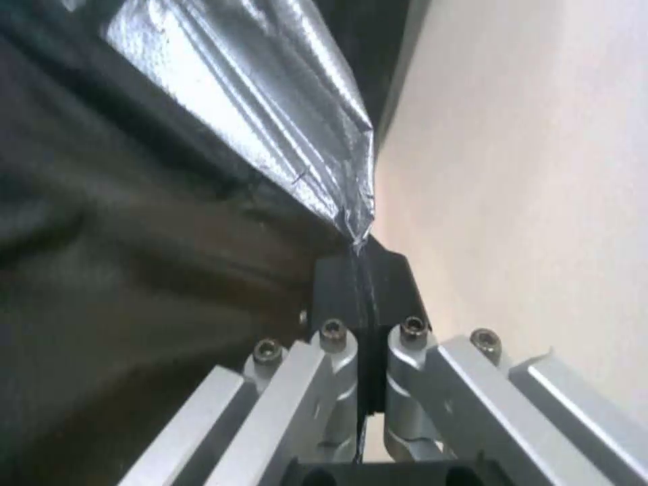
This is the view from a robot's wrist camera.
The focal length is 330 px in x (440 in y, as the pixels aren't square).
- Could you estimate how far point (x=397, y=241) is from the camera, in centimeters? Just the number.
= 40.1
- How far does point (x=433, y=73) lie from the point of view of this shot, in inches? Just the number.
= 13.0
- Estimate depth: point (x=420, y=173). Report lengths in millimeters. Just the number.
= 363
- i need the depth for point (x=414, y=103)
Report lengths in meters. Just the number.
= 0.348
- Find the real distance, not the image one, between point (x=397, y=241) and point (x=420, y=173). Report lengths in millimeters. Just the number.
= 70
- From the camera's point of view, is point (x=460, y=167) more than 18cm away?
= yes
